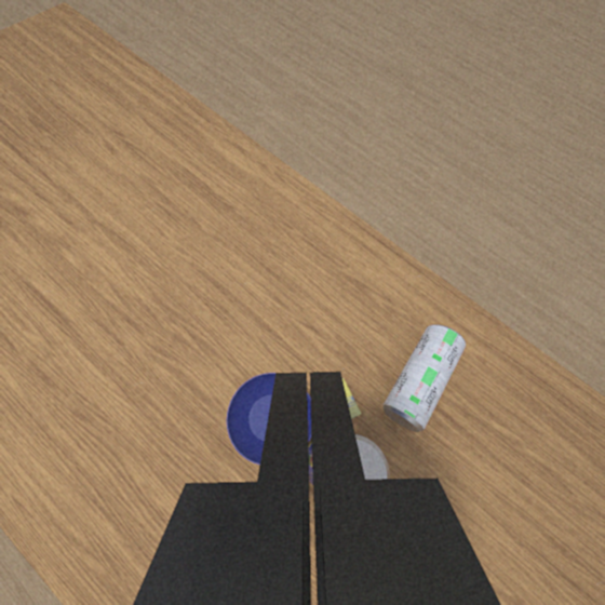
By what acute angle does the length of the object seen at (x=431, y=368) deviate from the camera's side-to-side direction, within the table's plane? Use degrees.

55 degrees.

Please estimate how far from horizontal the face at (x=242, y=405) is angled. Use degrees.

46 degrees.

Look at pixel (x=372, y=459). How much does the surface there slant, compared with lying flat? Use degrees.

0 degrees.

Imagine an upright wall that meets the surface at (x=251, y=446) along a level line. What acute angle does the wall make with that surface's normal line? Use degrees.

47 degrees.

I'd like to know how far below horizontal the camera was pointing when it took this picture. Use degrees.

68 degrees.

